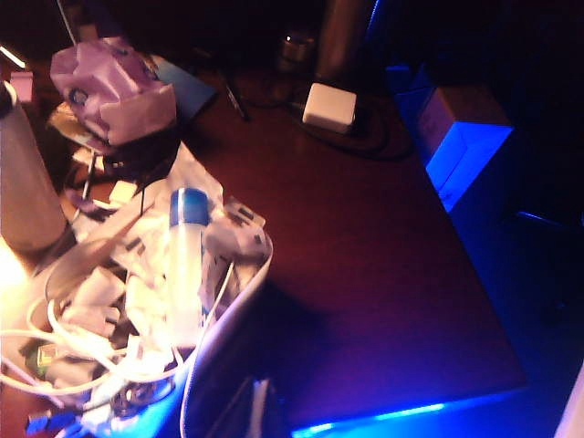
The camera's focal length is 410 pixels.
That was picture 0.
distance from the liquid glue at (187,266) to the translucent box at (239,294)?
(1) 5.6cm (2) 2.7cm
1
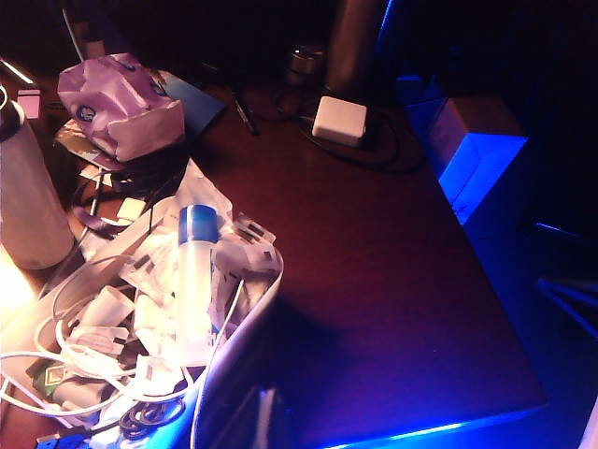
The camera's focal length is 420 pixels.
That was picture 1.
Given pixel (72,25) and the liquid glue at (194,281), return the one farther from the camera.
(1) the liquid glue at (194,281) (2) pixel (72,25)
2
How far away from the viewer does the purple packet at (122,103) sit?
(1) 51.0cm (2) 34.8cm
1
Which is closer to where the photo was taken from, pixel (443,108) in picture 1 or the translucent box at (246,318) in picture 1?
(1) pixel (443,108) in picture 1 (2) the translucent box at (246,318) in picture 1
2
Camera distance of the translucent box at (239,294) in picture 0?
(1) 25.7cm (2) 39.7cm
2
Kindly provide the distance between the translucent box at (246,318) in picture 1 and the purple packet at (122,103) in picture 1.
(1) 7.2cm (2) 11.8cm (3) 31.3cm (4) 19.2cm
3
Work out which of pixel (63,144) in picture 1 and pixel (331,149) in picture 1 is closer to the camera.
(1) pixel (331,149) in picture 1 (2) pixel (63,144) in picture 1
2
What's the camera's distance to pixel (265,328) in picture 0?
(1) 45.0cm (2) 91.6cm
1
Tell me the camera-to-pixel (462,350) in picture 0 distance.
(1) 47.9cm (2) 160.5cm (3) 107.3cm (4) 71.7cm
1
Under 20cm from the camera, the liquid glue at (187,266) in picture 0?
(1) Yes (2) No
2
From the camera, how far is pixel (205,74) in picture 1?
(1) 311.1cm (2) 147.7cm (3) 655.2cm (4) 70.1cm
4
